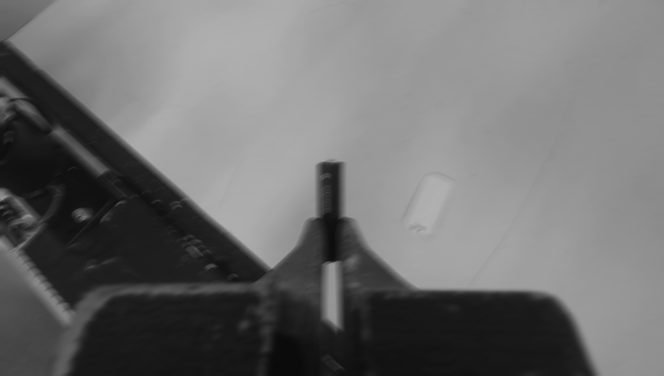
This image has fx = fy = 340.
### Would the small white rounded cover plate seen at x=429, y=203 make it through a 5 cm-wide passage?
Yes

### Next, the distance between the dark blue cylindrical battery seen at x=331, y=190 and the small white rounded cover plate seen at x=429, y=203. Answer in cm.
Approximately 20.5 cm

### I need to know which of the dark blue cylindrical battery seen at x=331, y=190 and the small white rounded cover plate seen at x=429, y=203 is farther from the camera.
The small white rounded cover plate

